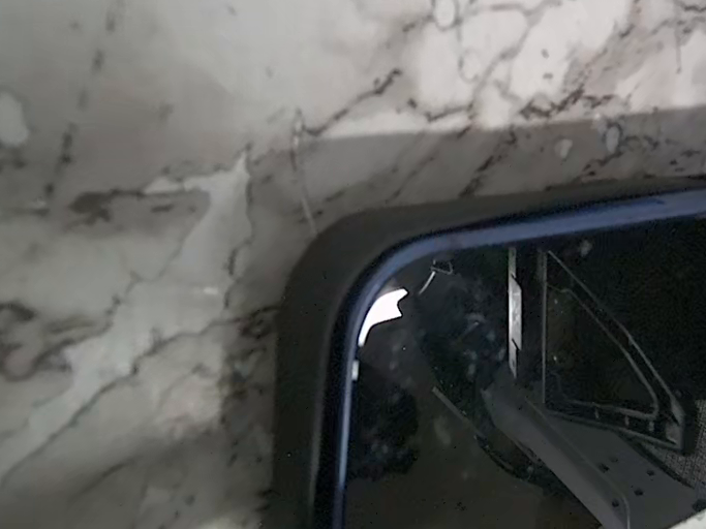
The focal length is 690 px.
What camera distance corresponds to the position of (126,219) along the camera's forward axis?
81 millimetres

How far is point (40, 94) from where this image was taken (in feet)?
0.238

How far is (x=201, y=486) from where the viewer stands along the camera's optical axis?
0.314 ft

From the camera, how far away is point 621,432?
12.5 centimetres

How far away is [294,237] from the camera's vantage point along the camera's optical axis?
0.094 metres

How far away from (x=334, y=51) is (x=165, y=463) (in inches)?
2.15

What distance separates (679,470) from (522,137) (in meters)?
0.078

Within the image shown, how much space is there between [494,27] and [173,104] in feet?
0.170

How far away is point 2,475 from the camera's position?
0.080 metres

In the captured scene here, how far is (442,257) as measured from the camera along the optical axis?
9.0 centimetres

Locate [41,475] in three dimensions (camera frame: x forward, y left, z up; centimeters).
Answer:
(8.3, 3.6, -2.3)

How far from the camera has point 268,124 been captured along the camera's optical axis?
0.288 feet

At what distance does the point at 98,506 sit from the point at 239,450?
19 millimetres

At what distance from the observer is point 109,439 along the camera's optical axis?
3.40 inches

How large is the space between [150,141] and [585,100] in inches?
3.05

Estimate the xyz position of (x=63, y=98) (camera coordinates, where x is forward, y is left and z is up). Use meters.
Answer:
(0.074, 0.030, 0.016)

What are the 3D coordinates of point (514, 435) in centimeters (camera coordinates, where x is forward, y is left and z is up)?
(10.8, -2.6, -2.5)

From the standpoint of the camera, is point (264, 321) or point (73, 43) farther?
point (264, 321)

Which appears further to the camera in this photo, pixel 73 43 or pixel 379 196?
pixel 379 196

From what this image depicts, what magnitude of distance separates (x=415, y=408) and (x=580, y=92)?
6.1 centimetres
